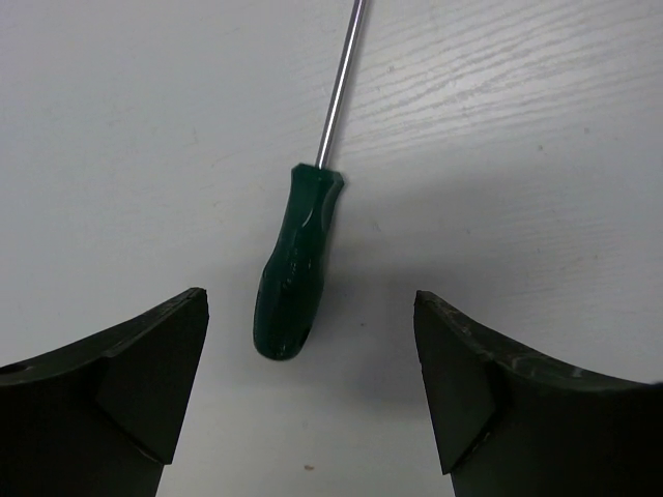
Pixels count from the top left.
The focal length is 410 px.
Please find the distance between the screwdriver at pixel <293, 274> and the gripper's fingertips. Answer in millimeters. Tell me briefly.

The distance from the fingertips to the screwdriver is 41mm.

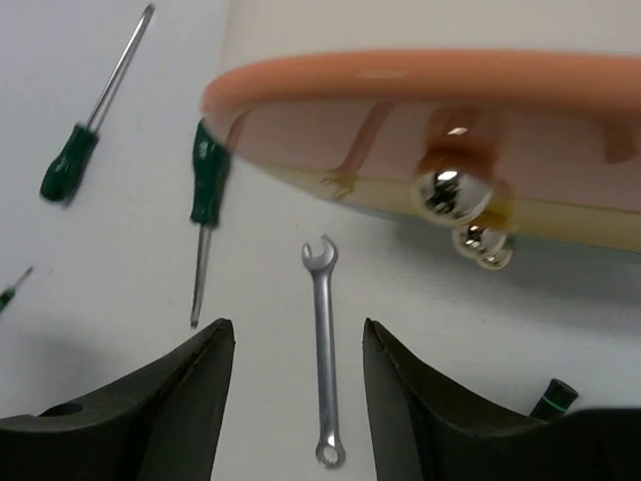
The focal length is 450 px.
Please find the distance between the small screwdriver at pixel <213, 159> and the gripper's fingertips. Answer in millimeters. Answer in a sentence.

The distance from the fingertips to the small screwdriver at pixel <213, 159> is 300mm.

